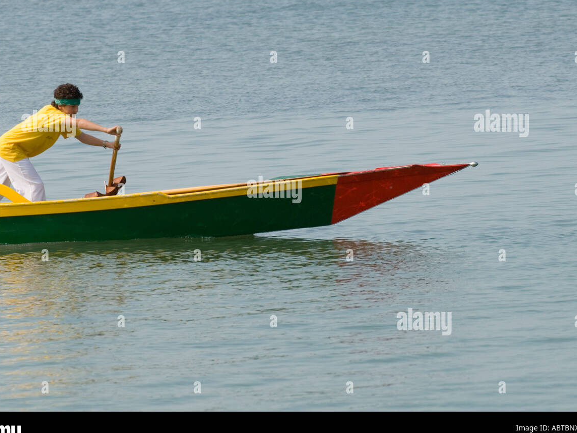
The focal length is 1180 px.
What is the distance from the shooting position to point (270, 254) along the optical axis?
40.9ft

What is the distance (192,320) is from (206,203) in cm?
285

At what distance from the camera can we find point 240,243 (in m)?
13.0

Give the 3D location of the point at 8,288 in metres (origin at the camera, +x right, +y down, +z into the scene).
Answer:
(-2.69, 0.69, 11.34)

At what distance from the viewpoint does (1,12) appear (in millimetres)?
37719

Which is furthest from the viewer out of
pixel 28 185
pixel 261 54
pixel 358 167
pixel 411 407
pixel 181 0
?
pixel 181 0

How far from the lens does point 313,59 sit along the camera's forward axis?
1105 inches

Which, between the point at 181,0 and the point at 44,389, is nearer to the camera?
the point at 44,389

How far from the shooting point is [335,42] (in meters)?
29.9

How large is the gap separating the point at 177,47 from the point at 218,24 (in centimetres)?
301

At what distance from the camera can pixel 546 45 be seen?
28.7 meters

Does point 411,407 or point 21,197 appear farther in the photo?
point 21,197

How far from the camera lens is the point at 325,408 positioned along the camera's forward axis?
25.6 ft

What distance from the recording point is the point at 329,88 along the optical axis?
25.0m

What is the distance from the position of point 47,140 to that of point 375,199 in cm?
353

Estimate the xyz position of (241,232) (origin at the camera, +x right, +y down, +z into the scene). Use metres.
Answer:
(-0.52, 0.18, 12.98)

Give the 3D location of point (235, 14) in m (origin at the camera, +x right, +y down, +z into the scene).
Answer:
(-1.57, -5.98, 34.91)

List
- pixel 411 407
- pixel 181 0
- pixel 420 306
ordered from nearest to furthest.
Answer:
pixel 411 407
pixel 420 306
pixel 181 0

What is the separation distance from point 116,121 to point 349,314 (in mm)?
13370

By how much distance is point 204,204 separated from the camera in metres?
12.7

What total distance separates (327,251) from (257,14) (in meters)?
23.0

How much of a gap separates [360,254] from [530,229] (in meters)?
2.08

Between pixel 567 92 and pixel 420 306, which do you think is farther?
pixel 567 92
